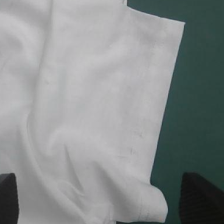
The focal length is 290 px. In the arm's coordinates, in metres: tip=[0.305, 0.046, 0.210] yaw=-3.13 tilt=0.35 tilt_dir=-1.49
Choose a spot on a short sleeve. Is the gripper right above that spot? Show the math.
Short sleeve: pixel (141, 107)
Going straight down, the gripper lands at: (98, 153)
Gap right in the picture ≈ 0.036 m
Gap up in the picture ≈ 0.041 m
Picture right, in the arm's axes = (cos(yaw), sin(yaw)) = (cos(-3.13), sin(-3.13)) = (-1.000, -0.012)
Picture up, in the arm's axes = (-sin(yaw), cos(yaw)) = (0.012, -1.000)
Move = gap right × picture right + gap up × picture up = 0.036 × (-1.000, -0.012) + 0.041 × (0.012, -1.000) = (-0.036, -0.041) m
Goal = tip + move = (0.305, 0.046) + (-0.036, -0.041) = (0.269, 0.005) m
Distance to move = √((-0.036)² + (-0.041)²) = 0.055 m
Lined up (within 0.02 m)? 0.055 ≥ 0.02, so no
